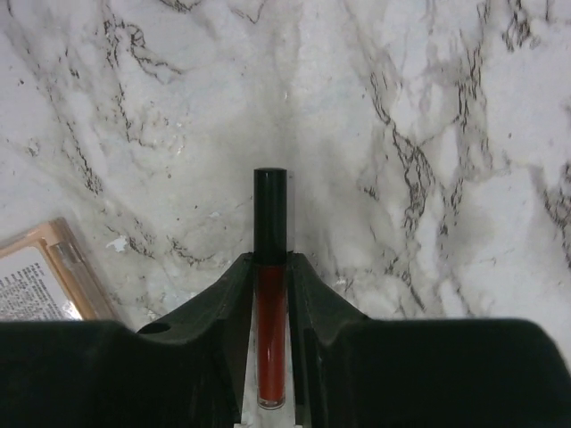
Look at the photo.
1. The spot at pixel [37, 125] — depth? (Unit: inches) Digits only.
5.6
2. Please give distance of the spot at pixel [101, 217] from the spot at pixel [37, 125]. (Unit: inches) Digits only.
1.8
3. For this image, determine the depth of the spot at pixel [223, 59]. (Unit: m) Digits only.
0.139
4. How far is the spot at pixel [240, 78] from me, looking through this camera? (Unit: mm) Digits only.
141
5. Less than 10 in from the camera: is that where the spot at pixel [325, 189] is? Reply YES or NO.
YES
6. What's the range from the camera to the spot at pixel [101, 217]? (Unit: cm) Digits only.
15.0
